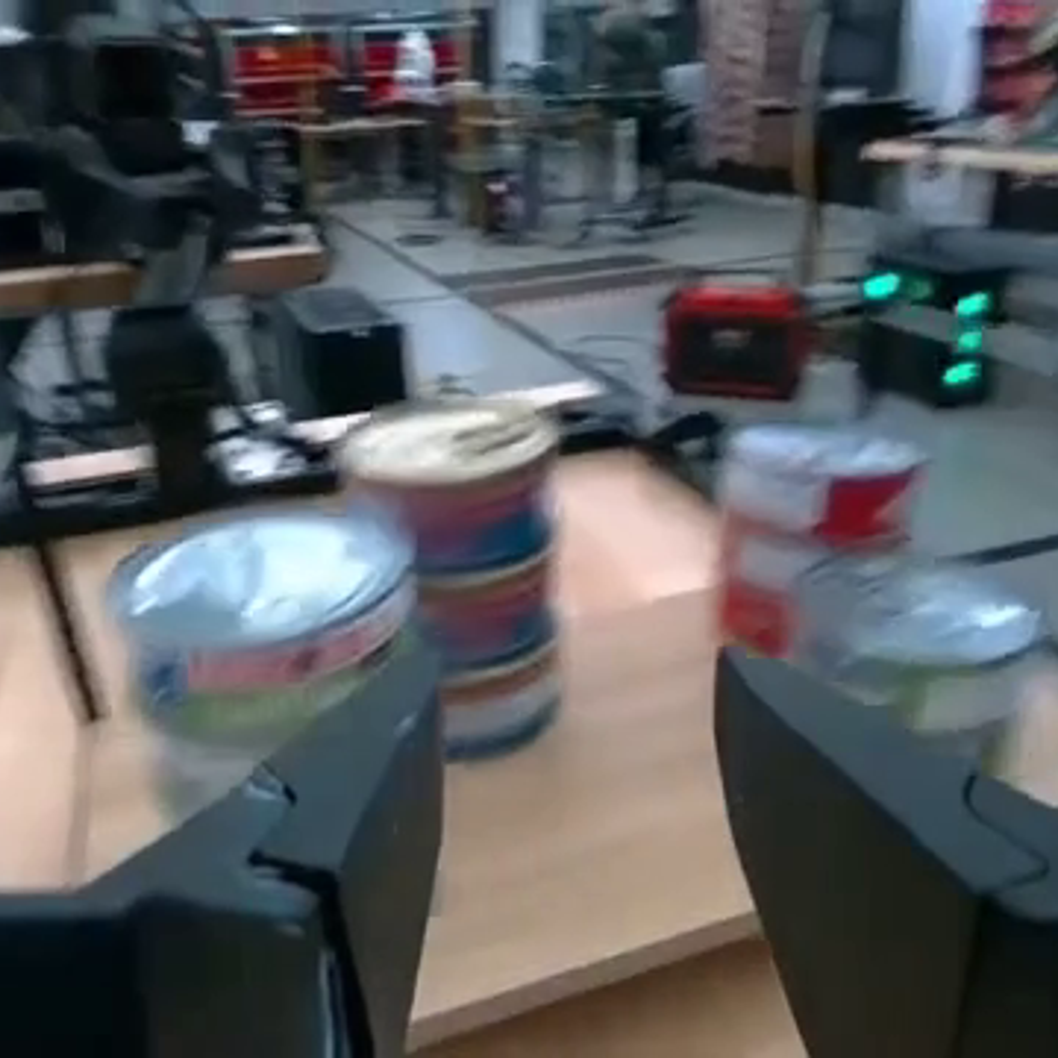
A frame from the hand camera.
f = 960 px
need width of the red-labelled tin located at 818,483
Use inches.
3.2 inches.

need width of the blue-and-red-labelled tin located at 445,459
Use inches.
3.0 inches.

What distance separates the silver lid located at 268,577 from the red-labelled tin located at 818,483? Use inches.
10.0 inches.

